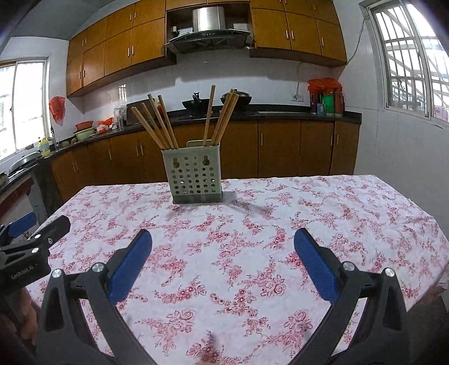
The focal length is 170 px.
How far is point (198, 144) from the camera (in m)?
0.42
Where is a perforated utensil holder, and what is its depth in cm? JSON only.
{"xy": [192, 168], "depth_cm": 39.0}
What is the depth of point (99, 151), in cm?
155.8
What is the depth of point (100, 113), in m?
1.91
